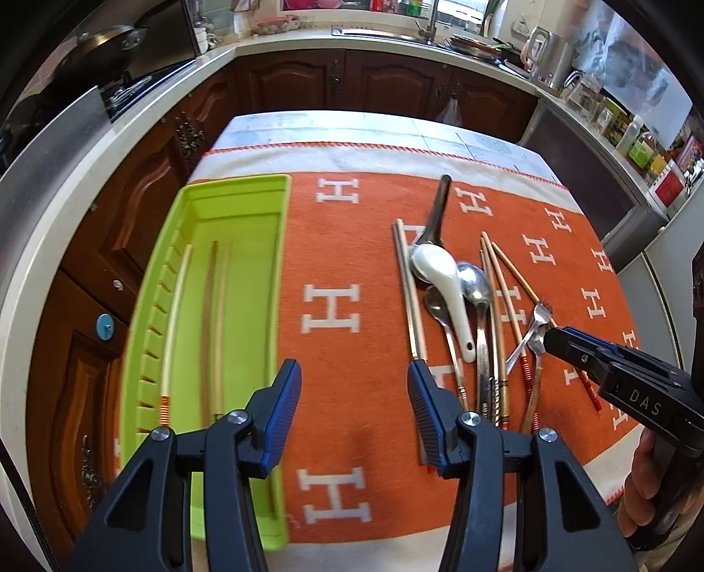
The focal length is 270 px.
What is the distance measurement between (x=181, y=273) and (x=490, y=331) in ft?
0.95

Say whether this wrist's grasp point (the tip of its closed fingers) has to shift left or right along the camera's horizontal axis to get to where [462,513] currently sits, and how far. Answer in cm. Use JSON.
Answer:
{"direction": "right", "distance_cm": 2.6}

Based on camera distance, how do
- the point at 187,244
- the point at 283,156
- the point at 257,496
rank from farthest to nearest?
the point at 283,156 > the point at 187,244 > the point at 257,496

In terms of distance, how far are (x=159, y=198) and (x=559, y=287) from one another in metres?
0.65

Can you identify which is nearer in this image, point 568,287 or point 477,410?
point 477,410

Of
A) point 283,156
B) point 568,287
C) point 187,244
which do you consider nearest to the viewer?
point 187,244

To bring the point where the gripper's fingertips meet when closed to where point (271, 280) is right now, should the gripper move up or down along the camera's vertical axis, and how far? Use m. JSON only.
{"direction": "up", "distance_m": 0.051}

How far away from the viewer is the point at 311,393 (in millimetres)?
191

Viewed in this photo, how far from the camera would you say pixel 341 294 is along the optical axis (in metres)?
0.23

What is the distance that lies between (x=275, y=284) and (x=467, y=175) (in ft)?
1.05

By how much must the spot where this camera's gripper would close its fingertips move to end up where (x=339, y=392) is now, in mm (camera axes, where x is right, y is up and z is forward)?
(-8, -35, 62)

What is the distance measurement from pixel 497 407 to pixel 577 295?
0.694ft

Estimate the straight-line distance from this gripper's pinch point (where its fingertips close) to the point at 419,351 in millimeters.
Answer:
96

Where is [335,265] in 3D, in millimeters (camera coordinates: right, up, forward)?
(-14, 30, 244)

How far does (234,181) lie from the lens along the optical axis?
0.23 m

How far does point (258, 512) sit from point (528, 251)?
386mm

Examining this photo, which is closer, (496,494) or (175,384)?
(496,494)

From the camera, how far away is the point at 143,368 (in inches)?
6.11

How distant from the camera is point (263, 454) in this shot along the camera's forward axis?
0.07m

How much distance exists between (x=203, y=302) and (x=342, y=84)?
852 mm

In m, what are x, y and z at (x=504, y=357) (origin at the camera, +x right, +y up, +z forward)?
(0.134, -0.050, 0.204)

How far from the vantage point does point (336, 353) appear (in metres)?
0.21

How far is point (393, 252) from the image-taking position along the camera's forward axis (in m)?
0.26

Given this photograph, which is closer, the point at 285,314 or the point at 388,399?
the point at 388,399

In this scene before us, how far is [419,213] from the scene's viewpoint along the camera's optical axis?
0.29 metres

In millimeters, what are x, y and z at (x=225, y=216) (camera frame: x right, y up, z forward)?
(-134, 88, 258)

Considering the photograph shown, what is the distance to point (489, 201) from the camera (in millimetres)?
316
